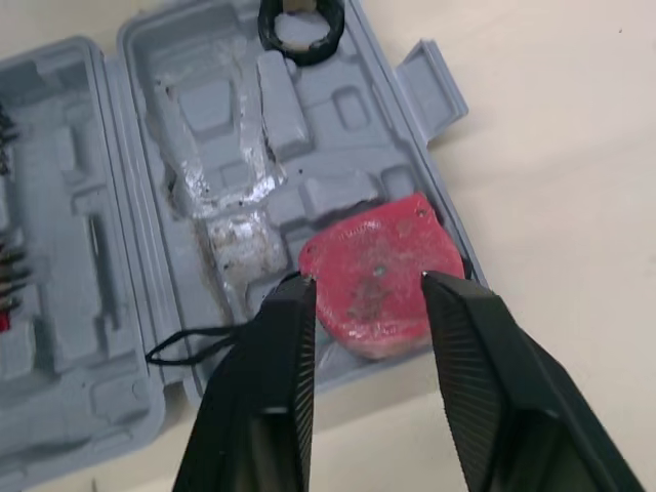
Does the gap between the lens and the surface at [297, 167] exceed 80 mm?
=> yes
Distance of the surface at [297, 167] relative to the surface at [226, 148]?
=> ~41 mm
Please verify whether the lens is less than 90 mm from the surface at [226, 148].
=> no
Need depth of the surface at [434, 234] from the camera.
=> ~154 mm
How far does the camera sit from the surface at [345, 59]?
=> ~200 mm
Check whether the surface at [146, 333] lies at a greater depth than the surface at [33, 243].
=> no
